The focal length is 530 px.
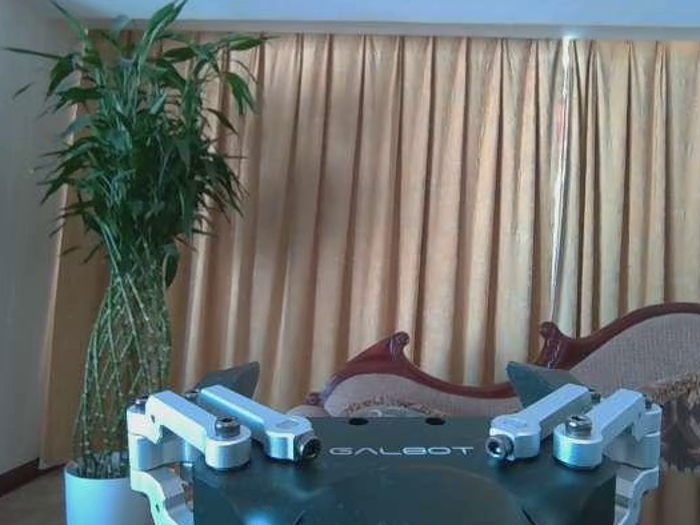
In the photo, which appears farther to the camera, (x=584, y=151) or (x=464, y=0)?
(x=584, y=151)

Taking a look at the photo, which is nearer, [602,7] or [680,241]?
[602,7]

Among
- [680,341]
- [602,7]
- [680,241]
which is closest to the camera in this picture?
[680,341]

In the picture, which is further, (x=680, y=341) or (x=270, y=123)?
(x=270, y=123)

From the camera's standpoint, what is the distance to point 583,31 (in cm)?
246.9

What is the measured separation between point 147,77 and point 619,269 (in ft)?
7.550

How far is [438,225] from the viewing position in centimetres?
258.2

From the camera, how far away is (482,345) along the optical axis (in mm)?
2537

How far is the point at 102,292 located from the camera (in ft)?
9.035

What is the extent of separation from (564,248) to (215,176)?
1647 millimetres

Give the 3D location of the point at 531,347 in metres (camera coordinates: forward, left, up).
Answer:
(2.475, -0.858, -0.400)

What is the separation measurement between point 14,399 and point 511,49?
9.730ft

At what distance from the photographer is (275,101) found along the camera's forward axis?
2.713 m

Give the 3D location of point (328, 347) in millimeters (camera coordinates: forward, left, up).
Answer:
(2629, 104, -420)

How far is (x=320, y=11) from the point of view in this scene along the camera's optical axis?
2.356 m

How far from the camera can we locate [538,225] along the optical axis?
2.526 meters

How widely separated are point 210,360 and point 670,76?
105.95 inches

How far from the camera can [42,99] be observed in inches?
100.70

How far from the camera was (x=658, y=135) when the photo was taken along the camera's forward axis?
2.525 metres

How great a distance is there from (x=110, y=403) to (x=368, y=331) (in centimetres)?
118.3

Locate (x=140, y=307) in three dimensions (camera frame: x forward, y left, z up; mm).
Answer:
(1985, 785, -167)

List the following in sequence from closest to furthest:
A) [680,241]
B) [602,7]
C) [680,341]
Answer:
[680,341] → [602,7] → [680,241]

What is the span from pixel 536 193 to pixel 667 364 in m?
1.004
